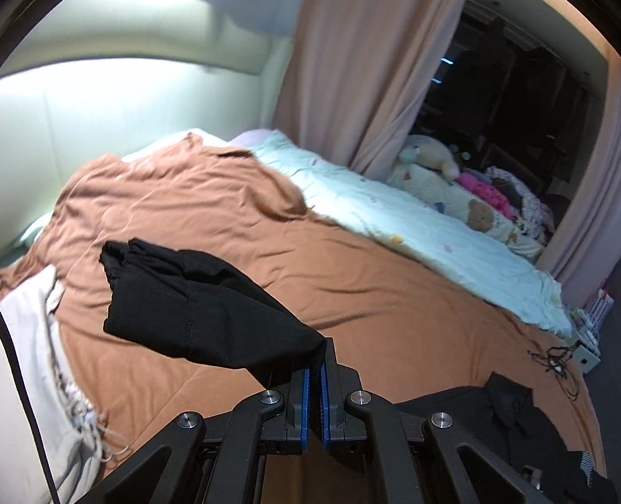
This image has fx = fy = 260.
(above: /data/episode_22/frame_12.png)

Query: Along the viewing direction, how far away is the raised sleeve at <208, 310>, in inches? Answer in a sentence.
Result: As far as I can tell, the raised sleeve at <208, 310> is 4.0 in from the camera.
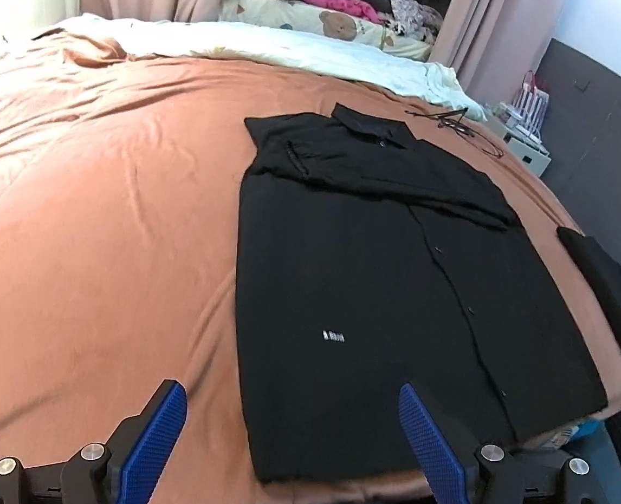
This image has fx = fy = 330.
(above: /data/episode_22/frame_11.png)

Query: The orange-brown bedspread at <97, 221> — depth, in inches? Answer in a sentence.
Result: The orange-brown bedspread at <97, 221> is at a depth of 12.1 in.
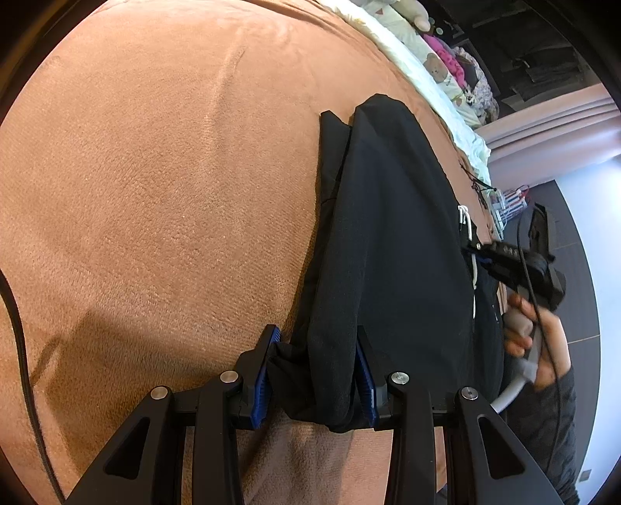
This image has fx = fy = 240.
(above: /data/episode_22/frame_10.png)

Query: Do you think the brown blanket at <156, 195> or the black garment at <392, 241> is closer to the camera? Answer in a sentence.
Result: When the brown blanket at <156, 195> and the black garment at <392, 241> are compared by distance to the camera, the closer is the brown blanket.
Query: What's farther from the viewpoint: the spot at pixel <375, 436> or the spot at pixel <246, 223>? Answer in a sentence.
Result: For the spot at pixel <375, 436> versus the spot at pixel <246, 223>, the deeper object is the spot at pixel <375, 436>.
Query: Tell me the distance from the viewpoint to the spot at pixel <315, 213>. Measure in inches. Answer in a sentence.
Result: Measured from the camera, the spot at pixel <315, 213> is 5.8 in away.
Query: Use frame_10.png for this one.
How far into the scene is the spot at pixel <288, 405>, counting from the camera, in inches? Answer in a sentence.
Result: The spot at pixel <288, 405> appears at a camera distance of 3.6 in.
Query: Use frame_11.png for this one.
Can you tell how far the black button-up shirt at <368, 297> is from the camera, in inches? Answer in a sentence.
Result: Seen from the camera, the black button-up shirt at <368, 297> lies at a depth of 12.4 in.
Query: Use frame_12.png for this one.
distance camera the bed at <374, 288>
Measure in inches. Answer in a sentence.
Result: The camera sees the bed at <374, 288> at a depth of 22.9 in.
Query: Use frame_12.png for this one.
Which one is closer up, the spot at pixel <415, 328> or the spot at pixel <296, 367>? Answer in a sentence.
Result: Weighing the spot at pixel <415, 328> against the spot at pixel <296, 367> for camera distance, the nearer is the spot at pixel <296, 367>.
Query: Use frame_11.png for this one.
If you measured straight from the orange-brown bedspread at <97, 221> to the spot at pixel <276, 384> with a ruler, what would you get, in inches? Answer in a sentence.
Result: Measured point to point, the orange-brown bedspread at <97, 221> and the spot at pixel <276, 384> are 10.1 in apart.
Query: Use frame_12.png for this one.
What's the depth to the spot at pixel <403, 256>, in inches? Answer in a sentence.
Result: Measured from the camera, the spot at pixel <403, 256> is 29.3 in away.
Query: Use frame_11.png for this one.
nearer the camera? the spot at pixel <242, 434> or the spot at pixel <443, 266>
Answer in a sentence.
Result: Between the spot at pixel <443, 266> and the spot at pixel <242, 434>, the nearer to the camera turns out to be the spot at pixel <242, 434>.
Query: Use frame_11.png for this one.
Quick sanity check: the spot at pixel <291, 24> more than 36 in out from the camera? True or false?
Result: True
